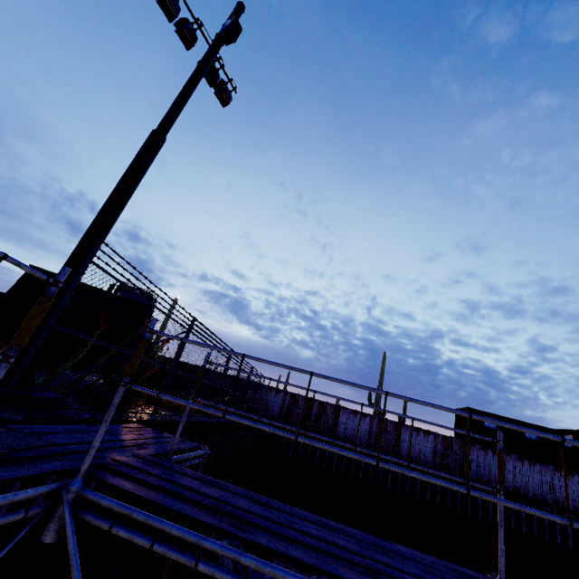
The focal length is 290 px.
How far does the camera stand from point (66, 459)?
272 centimetres

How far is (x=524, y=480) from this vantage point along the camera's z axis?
56.0 feet

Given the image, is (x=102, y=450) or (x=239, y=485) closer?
(x=102, y=450)

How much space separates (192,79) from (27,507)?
338 inches

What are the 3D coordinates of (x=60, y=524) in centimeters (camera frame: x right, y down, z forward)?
(-170, 174, 214)

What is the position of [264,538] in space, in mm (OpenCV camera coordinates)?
(-190, 1907, 2215)

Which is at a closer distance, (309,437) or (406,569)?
(406,569)

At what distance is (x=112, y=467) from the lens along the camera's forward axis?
2.76 m

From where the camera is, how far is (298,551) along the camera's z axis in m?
2.18

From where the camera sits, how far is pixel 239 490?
318 cm

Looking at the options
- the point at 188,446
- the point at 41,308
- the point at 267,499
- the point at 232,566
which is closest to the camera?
the point at 41,308

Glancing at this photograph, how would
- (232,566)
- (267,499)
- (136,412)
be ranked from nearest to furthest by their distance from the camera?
1. (267,499)
2. (136,412)
3. (232,566)

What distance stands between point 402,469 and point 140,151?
7129 mm

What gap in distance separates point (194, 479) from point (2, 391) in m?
3.22

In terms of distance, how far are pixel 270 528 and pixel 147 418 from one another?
5252mm

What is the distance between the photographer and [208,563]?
200 centimetres

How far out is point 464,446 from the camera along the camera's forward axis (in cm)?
1806

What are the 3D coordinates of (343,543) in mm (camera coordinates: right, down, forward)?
(481, 2267, 2586)

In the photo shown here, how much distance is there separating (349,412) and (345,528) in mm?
17806

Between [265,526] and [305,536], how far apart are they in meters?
0.36

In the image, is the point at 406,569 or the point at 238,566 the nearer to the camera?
the point at 406,569

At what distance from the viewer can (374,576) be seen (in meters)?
2.19

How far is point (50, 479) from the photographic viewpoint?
400 centimetres
